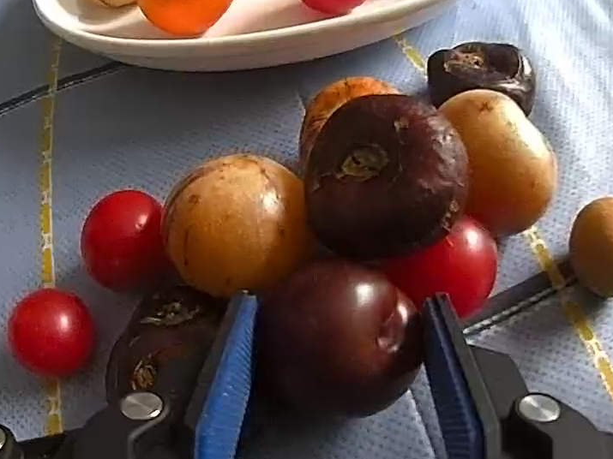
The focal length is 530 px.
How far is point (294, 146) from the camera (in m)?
0.187
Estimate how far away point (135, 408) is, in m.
0.076
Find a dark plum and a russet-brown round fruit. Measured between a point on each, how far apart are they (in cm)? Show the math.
Dark plum: pixel (343, 339), depth ≈ 9.6 cm
Russet-brown round fruit: pixel (235, 223), depth ≈ 12.5 cm
Gap in the image plane ≈ 3.2 cm
Depth gap = 12.5 − 9.6 = 2.9 cm
Straight-line distance = √(gap in the image plane² + depth gap²) = √(3.2² + 2.9²) = 4.3 cm
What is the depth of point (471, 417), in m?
0.078
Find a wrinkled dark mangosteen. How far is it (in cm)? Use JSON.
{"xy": [385, 177], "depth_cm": 12.2}
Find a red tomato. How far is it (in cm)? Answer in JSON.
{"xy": [444, 262], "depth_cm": 12.7}
